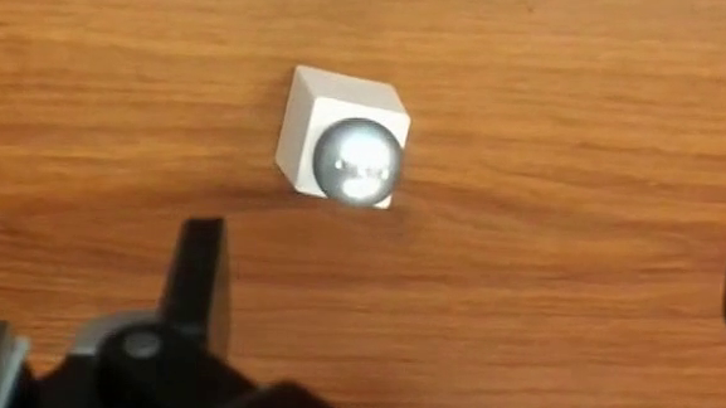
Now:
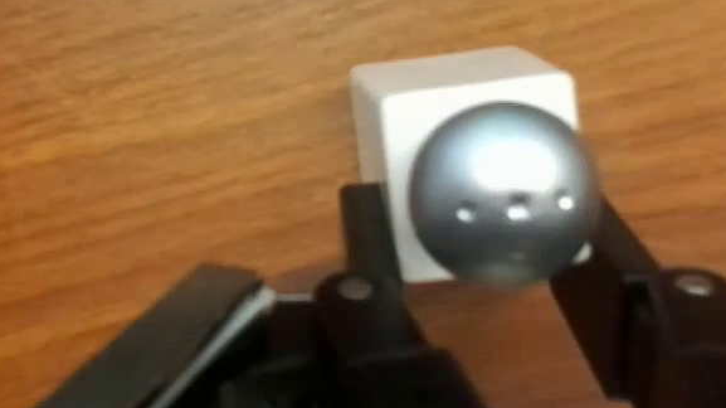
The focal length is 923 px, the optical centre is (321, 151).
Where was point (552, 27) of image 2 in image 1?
[398, 58]
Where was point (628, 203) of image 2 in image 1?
[409, 172]
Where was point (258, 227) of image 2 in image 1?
[186, 123]
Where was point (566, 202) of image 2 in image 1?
[385, 175]
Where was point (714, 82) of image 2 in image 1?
[475, 118]
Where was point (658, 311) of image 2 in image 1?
on the gripper
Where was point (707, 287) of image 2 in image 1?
on the gripper
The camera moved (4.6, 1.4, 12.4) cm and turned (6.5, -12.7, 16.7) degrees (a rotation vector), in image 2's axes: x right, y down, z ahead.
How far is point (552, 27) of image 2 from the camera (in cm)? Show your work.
In image 1: (398, 58)
Lens distortion: small
With the camera's turn undone = (398, 58) rotated by (-6.5, 12.7, -16.7) degrees = (591, 111)
Parallax in y = 111 - 27 = 84 px
Pixels from centre = 111 - 151 = -40 px
Depth = (focal length * move down - pixels from centre * move ahead) / parallax = (923 * 1.4 - (-40) * 12.4) / 84 = (1292.2 - (-496)) / 84 = 1788.2 / 84 = 21.3 cm
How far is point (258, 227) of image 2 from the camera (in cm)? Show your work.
In image 1: (186, 123)
Lens distortion: small
With the camera's turn undone = (186, 123) rotated by (-6.5, 12.7, -16.7) degrees = (402, 237)
Parallax in x = 402 - 258 = 144 px
Pixels from centre = 402 - 321 = 81 px
Depth = (focal length * move right - pixels from centre * move ahead) / parallax = (923 * 4.6 - 81 * 12.4) / 144 = (4245.8 - 1004.4) / 144 = 3241.4 / 144 = 22.5 cm
